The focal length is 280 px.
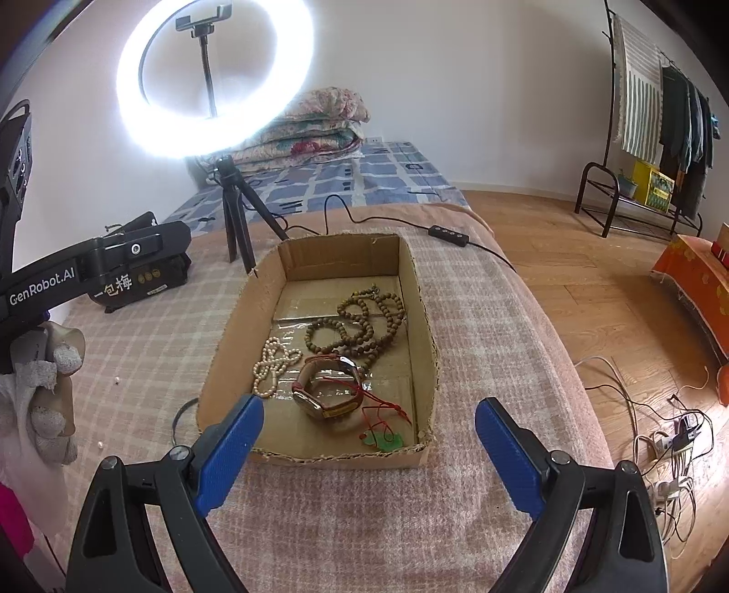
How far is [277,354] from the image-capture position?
28.7 cm

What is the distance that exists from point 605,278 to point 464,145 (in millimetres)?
1076

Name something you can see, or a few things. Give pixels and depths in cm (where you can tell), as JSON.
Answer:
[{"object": "black tripod", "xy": [232, 205], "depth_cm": 33.7}, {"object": "white pearl necklace", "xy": [273, 364]}, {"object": "red-brown strap", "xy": [325, 392], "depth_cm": 24.9}, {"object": "shallow cardboard box", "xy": [228, 337], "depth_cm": 23.4}, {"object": "red cord", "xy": [385, 437]}]

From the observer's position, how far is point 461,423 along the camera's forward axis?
0.220 m

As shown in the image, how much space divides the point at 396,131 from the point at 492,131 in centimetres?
58.5

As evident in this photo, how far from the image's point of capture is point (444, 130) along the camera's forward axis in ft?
4.271

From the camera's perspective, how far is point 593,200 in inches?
54.73

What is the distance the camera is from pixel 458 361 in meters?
0.266

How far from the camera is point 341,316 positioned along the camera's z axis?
0.317 metres

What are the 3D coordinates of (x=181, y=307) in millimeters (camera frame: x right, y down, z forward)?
(-288, -16, 372)

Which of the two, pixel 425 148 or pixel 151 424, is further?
pixel 425 148

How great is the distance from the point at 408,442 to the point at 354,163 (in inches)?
39.04

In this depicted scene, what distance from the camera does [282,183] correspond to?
831 millimetres

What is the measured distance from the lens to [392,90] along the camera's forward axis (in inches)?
44.93

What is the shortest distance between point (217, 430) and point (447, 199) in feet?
2.183

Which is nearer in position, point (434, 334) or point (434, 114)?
point (434, 334)

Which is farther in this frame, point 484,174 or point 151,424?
point 484,174

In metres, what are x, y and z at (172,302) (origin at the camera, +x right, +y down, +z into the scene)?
(-0.318, -0.025, 0.384)
